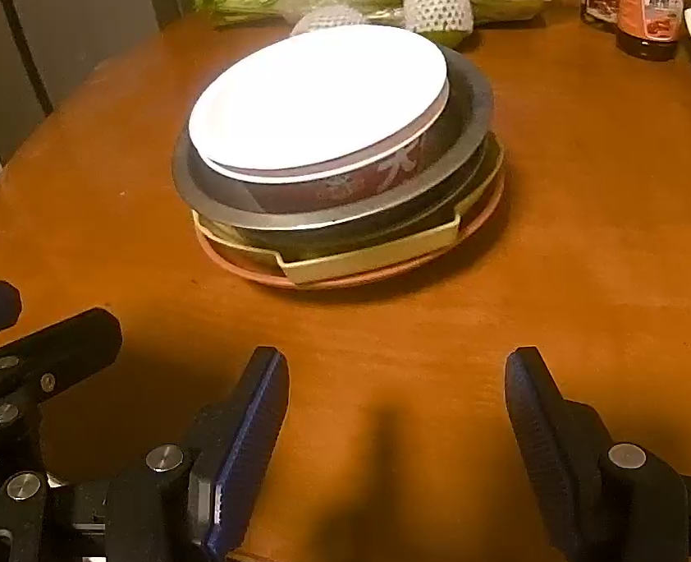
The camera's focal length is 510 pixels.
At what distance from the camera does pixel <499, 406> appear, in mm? It's about 184 mm away.
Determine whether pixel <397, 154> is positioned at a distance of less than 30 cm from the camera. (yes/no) yes
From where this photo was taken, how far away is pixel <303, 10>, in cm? The camera is 48.1 cm from pixel <303, 10>.
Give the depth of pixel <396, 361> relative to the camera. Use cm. About 20.7 cm from the camera.
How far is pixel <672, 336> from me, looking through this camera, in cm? Approximately 18.5 cm.
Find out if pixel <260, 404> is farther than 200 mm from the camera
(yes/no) no
